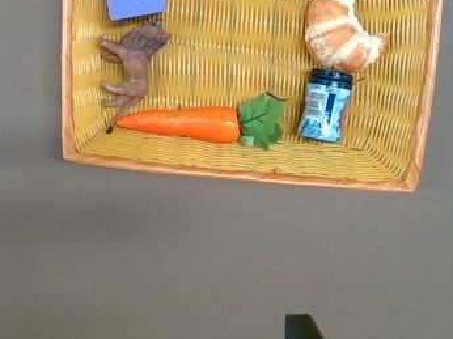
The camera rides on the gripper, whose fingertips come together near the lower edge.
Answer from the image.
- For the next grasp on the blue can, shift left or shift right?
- right
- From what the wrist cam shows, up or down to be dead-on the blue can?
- up
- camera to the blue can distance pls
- 555 mm
